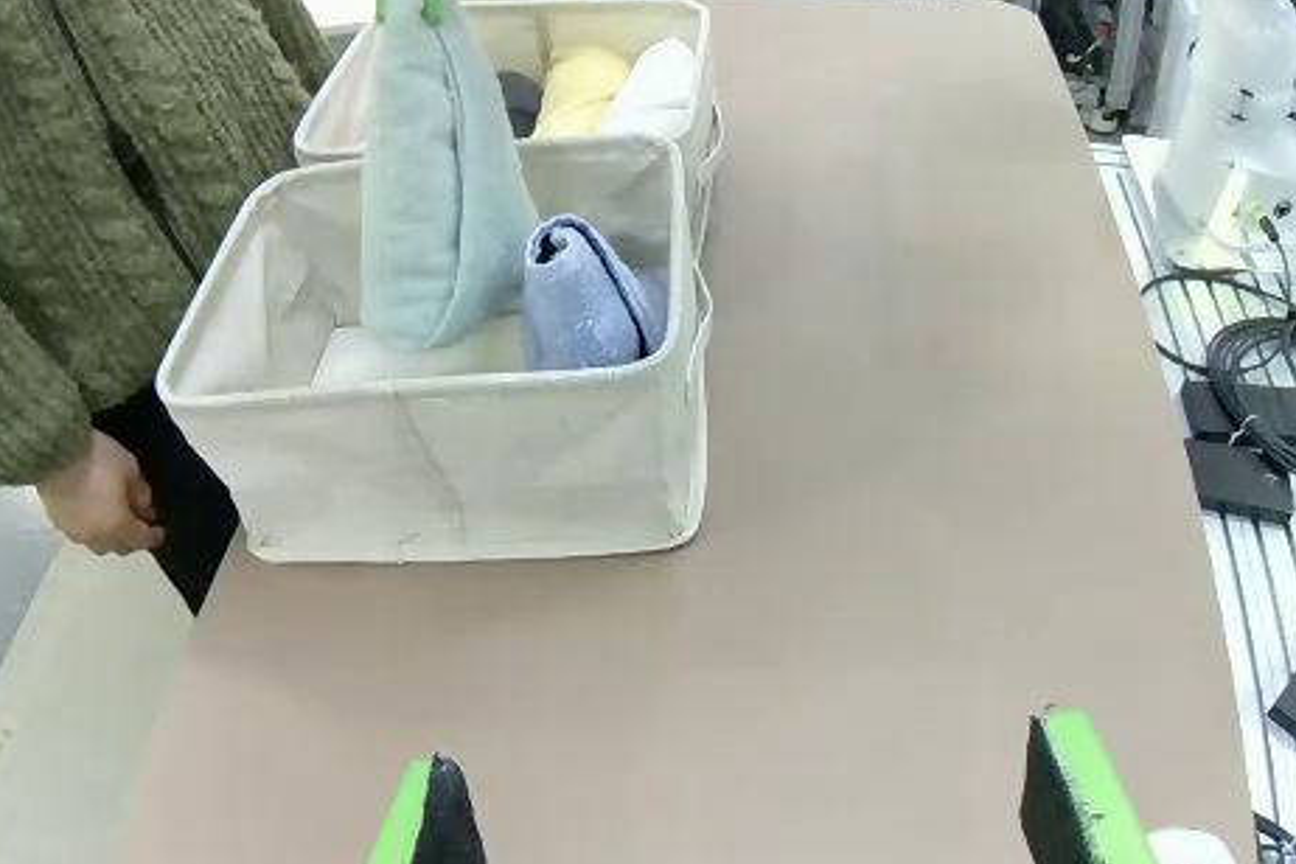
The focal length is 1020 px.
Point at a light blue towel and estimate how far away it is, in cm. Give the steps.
Position in the image: (593, 312)
Edges: (594, 231), (594, 366)
Apparent size = 366 - 231 = 135 px
Actual size ≈ 6.6 cm
Depth = focal length · actual size / apparent size = 1020 · 6.6 / 135 = 49.9 cm
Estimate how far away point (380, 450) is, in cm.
52.2
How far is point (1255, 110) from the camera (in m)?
0.829
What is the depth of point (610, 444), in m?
0.512
